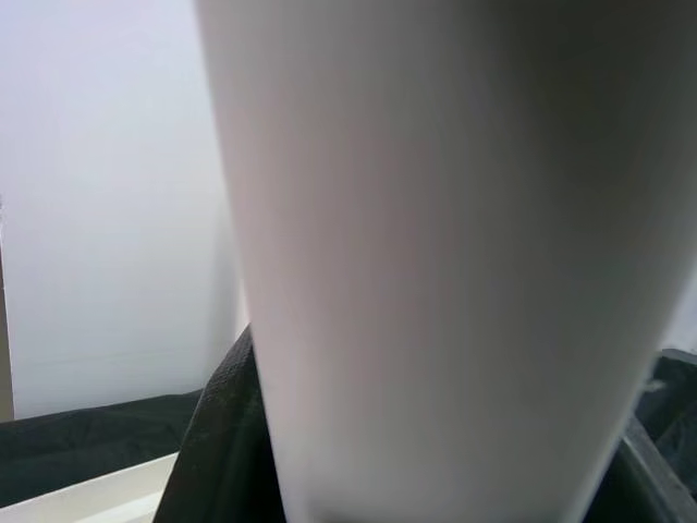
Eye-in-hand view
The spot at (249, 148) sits 55 mm from the camera.
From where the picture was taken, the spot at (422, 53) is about 45 mm away.
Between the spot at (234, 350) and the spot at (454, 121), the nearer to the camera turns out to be the spot at (454, 121).
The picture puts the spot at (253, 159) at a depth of 56 mm.
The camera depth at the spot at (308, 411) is 62 mm.
